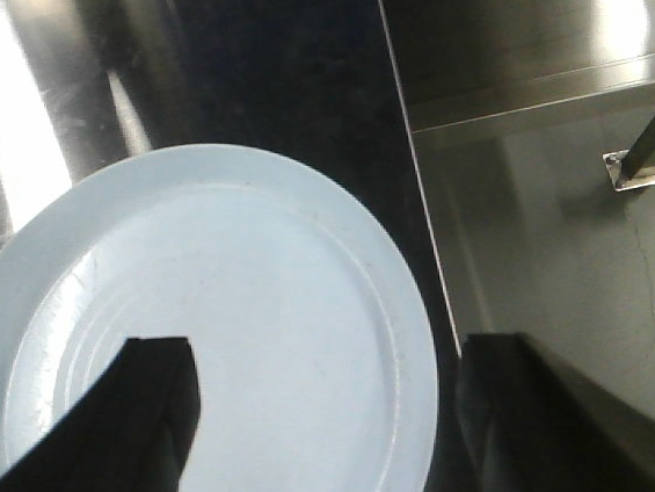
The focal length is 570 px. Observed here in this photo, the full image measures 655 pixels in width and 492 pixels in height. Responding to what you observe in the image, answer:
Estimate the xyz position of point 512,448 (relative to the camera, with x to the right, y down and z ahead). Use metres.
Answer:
(0.026, 0.029, 0.084)

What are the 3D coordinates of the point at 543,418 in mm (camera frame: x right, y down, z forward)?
(32, 26, 89)

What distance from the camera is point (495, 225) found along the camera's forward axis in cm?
105.0

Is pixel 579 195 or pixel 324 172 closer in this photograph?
pixel 324 172

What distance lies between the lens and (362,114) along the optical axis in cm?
25.9

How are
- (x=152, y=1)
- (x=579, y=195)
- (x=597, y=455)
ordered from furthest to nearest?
(x=579, y=195) → (x=152, y=1) → (x=597, y=455)

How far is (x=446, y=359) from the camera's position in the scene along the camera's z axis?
21.5 centimetres

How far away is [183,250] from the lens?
24.4 cm

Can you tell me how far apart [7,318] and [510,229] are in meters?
0.928

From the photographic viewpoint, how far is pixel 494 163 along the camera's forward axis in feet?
3.594

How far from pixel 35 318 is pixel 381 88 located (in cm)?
18.1

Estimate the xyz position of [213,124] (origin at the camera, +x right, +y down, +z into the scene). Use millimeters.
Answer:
(-54, -58, 270)

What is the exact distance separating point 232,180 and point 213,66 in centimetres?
7.3

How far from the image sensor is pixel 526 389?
0.095 m

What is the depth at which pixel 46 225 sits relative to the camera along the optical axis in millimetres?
243

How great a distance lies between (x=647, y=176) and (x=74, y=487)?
1101mm

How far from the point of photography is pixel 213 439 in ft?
0.729

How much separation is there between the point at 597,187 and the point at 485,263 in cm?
24.3

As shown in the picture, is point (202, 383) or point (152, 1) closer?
point (202, 383)

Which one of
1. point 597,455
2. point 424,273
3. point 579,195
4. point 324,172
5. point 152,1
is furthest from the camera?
point 579,195

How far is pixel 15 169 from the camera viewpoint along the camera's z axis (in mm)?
279

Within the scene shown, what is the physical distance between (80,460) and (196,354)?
152 millimetres

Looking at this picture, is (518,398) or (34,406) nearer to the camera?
(518,398)
